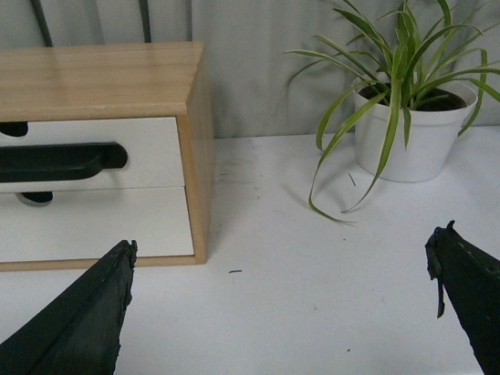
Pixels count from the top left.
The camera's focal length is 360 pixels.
The lateral move that lines the hand up with the handle is 8 inches to the left.
The handle lies ahead of the gripper tips, along the gripper axis, by 9 inches.
